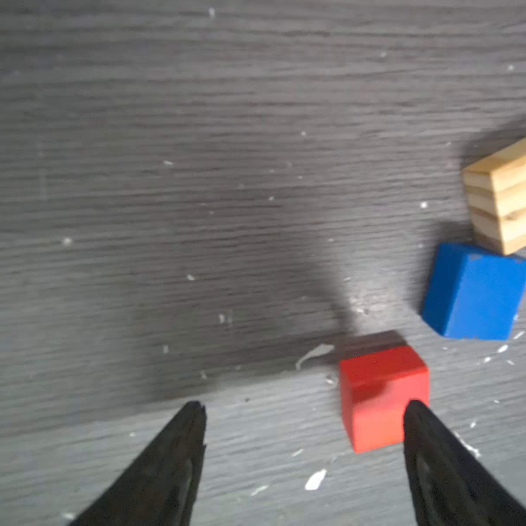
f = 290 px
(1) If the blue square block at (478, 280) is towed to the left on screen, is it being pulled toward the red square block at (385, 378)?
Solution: yes
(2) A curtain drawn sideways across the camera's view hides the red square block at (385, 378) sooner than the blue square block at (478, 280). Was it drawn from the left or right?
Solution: left
